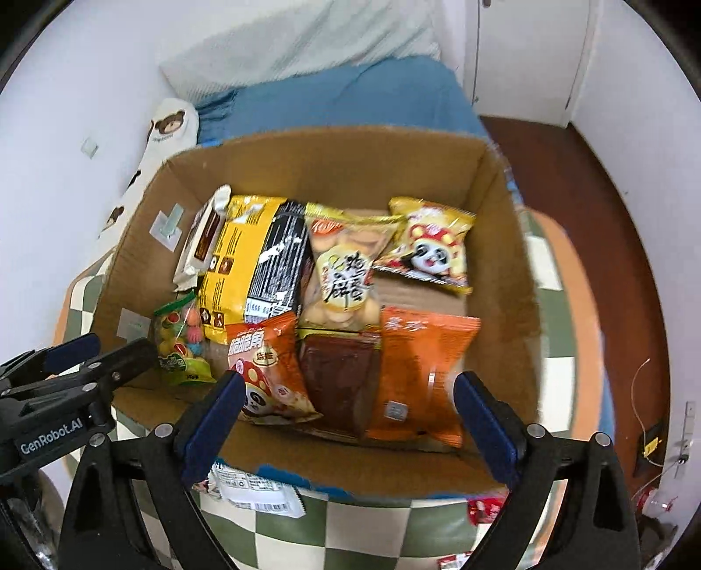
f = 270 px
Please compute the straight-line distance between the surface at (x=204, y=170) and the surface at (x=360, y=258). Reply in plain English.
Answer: That's roughly 20.3 cm.
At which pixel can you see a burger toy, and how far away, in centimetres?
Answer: I can't spot any burger toy.
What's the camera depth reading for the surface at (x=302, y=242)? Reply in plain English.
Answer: 24.8 cm from the camera.
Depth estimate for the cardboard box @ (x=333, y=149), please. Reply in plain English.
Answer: The cardboard box @ (x=333, y=149) sits about 21.7 cm away.
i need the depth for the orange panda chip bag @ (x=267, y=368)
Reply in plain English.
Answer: Somewhere near 19.0 cm.
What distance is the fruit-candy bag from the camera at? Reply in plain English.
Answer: Roughly 22.3 cm.
